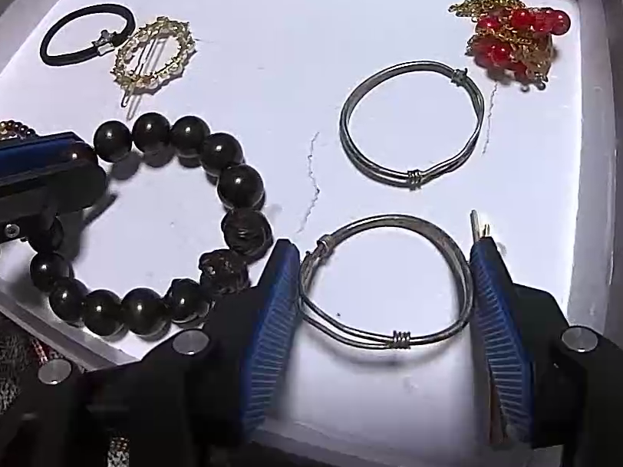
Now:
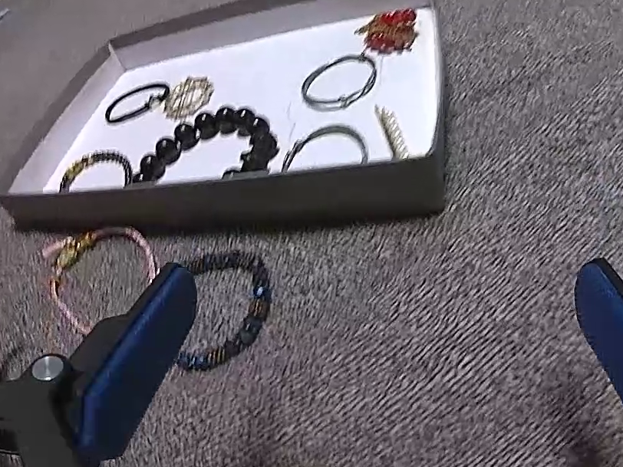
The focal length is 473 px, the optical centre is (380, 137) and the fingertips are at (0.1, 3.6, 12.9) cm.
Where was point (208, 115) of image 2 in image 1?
[159, 122]
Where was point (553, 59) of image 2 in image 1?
out of view
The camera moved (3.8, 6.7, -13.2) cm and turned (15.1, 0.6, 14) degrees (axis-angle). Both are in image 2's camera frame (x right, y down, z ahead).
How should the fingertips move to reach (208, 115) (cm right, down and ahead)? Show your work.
Match in image 1: (159, 122)
Lens distortion: significant, but it mostly cancels in the depth
Without the rotation = (159, 122) rotated by (-15.1, -0.6, -14) degrees = (162, 306)
Disparity in y = 306 − 115 = 191 px
Pixels from centre = 306 − 137 = 169 px
Depth = (focal length × move down − pixels from centre × move ahead) ÷ disparity = (473 × 6.7 − 169 × (-13.2)) ÷ 191 = (3169.1 − (-2230.8)) ÷ 191 = 5399.9 ÷ 191 = 28.3 cm
Right of the camera ≈ -10.8 cm
Down from the camera ≈ -1.4 cm
Offset = (right, down, depth) − fingertips = (-10.8, -1.4, 28.3) − (0.1, 3.6, 12.9) = (-10.9, -5.0, 15.4) cm
If I closed now, would that point be between the fingertips? no
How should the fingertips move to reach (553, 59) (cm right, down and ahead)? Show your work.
Match in image 1: out of view, so can't triangulate
Estimated depth ≈ 26.5 cm
Right of the camera ≈ 10.3 cm
Down from the camera ≈ -4.7 cm
Offset = (right, down, depth) − fingertips = (10.3, -4.7, 26.5) − (0.1, 3.6, 12.9) = (10.2, -8.3, 13.6) cm
If I closed now, would that point be between the fingertips? no
